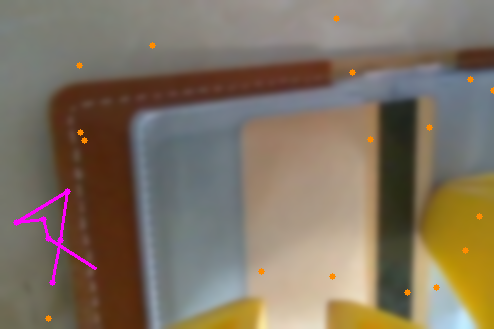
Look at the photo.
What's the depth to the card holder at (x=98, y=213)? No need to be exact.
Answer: 0.09 meters.
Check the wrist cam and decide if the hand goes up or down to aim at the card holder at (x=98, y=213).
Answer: Up.
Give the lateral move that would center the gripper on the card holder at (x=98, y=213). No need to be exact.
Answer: Left 0.04 meters.
